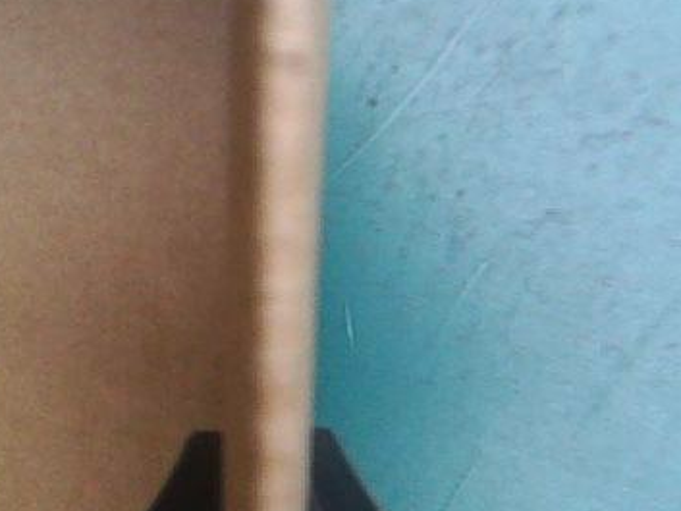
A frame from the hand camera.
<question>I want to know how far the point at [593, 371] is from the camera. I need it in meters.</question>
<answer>0.241 m or so.</answer>
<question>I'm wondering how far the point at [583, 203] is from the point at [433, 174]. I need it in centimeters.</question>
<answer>Around 3.6 cm, point to point.</answer>
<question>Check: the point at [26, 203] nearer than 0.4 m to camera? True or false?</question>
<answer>True</answer>
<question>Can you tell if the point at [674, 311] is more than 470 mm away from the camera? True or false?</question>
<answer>False</answer>
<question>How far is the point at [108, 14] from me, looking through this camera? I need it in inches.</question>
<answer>Its depth is about 6.5 in.</answer>
